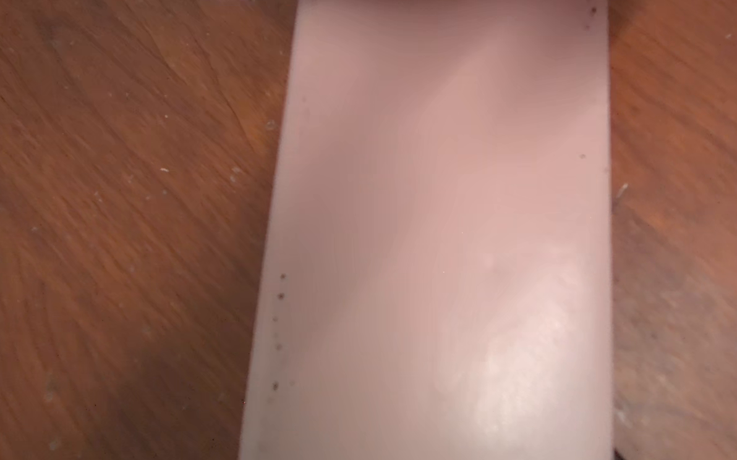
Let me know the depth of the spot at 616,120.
about 4.2 inches
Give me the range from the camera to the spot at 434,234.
about 3.1 inches
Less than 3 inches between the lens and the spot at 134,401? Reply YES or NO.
NO
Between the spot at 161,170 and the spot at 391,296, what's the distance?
about 3.6 inches
